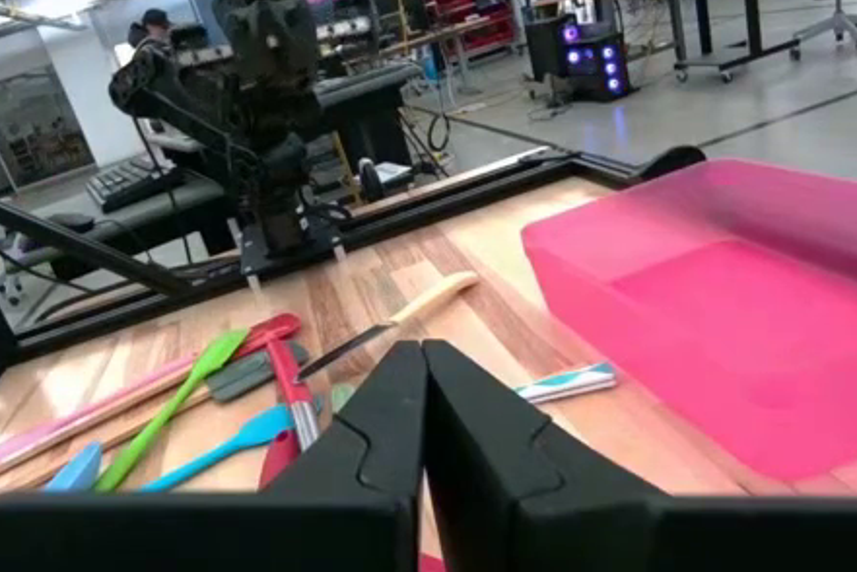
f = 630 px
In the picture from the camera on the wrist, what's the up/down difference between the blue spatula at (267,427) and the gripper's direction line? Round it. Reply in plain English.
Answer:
About 8 in down.
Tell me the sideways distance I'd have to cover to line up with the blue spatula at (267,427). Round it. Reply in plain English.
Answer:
3 in left to line up with the blue spatula at (267,427).
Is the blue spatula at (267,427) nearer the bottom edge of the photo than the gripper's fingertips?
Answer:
Yes.
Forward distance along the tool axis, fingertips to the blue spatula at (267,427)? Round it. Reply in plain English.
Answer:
11 in.
